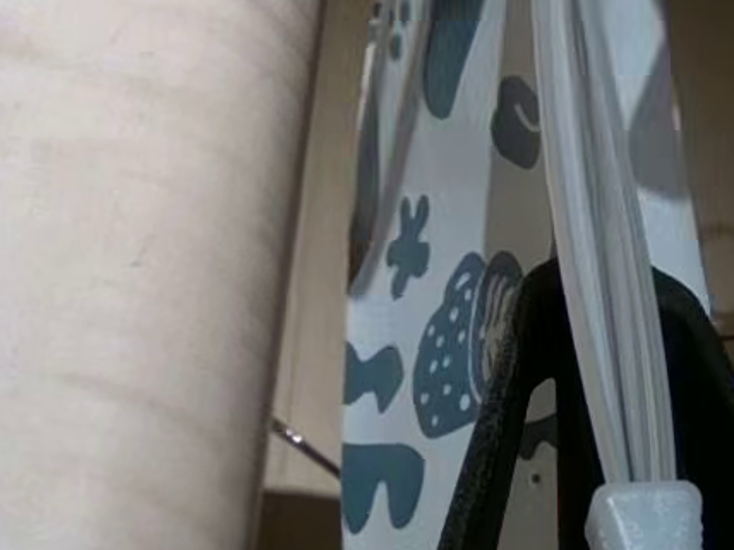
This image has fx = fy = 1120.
- What's the camera depth reading for point column 31, row 346? No need to be exact. Don't use digits.
- two hundred sixty-five millimetres
- the depth at point column 690, row 59? No need to be exact. Don't use digits.
- one thousand three hundred seventy-two millimetres
- How much distance separates the camera from point column 235, row 125? No need to be exact. Don't use digits.
- three hundred fourteen millimetres
